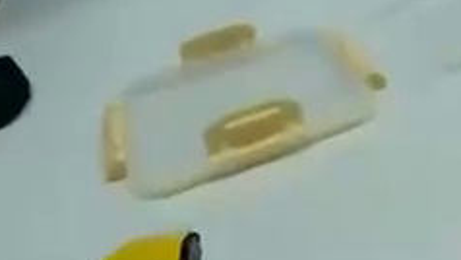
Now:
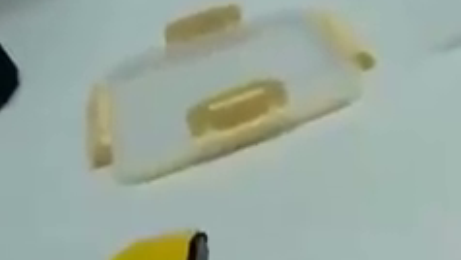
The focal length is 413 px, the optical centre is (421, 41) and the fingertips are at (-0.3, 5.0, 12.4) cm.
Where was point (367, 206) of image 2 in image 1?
[379, 224]
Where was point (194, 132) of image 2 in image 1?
[210, 150]
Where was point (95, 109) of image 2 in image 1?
[109, 125]
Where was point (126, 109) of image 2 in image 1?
[141, 125]
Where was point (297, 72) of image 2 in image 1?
[311, 92]
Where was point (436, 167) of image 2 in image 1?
[448, 186]
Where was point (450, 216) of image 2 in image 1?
[460, 234]
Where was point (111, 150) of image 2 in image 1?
[125, 165]
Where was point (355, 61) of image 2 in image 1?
[368, 81]
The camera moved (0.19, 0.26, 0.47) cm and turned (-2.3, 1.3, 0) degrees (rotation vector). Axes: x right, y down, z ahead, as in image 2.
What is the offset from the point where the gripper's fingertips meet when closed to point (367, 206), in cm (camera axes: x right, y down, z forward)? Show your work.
In image 1: (379, 224)
Lens distortion: too large to triangulate
Depth by eye ≈ 19.9 cm
Right of the camera ≈ -2.8 cm
Down from the camera ≈ 8.5 cm
From the fingertips = (right, down, depth) - fingertips = (-2.8, 8.5, 19.9) - (-0.3, 5.0, 12.4) = (-2.5, 3.5, 7.5) cm
Between the fingers? no
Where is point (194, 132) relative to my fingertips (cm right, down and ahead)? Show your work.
In image 1: (210, 150)
Lens distortion: too large to triangulate
Depth by eye ≈ 19.9 cm
Right of the camera ≈ -12.5 cm
Down from the camera ≈ 5.0 cm
From the fingertips = (right, down, depth) - fingertips = (-12.5, 5.0, 19.9) - (-0.3, 5.0, 12.4) = (-12.2, 0.0, 7.5) cm
Between the fingers? no
